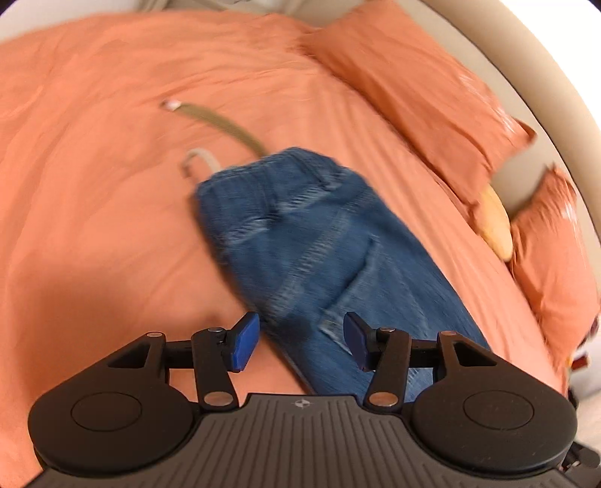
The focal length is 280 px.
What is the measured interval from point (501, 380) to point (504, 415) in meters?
0.016

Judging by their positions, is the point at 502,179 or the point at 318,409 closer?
the point at 318,409

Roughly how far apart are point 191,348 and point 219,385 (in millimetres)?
28

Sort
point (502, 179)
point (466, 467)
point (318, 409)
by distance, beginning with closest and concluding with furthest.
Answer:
point (466, 467)
point (318, 409)
point (502, 179)

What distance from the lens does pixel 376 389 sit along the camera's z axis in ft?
0.216

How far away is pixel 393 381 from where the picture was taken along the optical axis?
69 mm

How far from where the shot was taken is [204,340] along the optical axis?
0.092 m

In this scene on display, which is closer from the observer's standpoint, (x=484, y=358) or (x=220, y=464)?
(x=220, y=464)

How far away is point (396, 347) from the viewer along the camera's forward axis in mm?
88

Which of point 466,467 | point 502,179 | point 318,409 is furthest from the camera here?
point 502,179

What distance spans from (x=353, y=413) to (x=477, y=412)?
0.031 m

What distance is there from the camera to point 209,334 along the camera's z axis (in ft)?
0.318

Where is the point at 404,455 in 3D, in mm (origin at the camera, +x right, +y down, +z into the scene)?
(20, 40, 42)

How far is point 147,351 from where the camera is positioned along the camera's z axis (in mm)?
84

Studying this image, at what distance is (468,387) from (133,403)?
0.085 meters

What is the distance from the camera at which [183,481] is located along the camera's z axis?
3.5 centimetres

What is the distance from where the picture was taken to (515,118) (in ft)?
1.907

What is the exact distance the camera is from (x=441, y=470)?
0.037 meters

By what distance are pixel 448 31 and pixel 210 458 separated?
101.0cm

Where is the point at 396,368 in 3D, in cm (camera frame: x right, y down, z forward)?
(2.8, 3.4, 7.5)

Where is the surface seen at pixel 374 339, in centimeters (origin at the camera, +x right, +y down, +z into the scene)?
(2.8, 3.3, 10.3)

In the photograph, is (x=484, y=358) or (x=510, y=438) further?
(x=484, y=358)

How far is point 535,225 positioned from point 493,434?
94.2 cm
